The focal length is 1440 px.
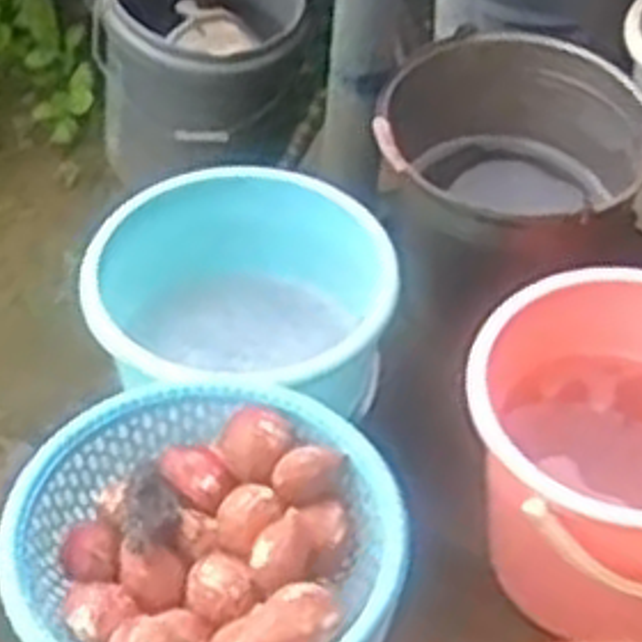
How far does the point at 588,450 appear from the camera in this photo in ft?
5.247

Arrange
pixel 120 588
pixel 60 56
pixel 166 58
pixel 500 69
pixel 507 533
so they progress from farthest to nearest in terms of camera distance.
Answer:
pixel 60 56 → pixel 166 58 → pixel 500 69 → pixel 507 533 → pixel 120 588

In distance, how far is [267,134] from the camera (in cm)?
233.8

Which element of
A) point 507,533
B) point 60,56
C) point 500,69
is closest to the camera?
point 507,533

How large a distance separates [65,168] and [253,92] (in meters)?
0.437

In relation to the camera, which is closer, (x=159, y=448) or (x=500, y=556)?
(x=159, y=448)

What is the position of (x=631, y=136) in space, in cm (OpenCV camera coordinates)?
(39.8, -23.6, 182.8)

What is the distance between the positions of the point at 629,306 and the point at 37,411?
0.965m

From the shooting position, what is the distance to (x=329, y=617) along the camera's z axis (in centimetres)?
117.3

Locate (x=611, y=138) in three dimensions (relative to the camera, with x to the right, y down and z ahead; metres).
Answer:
(0.373, -0.234, 1.838)

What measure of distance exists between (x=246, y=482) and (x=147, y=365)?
0.733ft

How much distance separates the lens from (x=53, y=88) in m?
2.535

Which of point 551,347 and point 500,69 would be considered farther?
point 500,69

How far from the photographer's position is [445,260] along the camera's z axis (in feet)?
5.479

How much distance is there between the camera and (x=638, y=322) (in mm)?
1558

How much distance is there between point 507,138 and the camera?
6.235ft

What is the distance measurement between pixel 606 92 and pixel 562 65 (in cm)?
6.6

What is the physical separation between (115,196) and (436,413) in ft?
3.382

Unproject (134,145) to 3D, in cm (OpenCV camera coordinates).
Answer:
(-31.1, -29.3, 241.0)

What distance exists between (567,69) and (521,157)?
13.8 cm

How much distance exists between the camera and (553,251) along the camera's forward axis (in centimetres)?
165.2

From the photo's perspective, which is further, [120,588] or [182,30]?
[182,30]

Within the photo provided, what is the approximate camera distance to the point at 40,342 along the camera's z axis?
2.177 meters
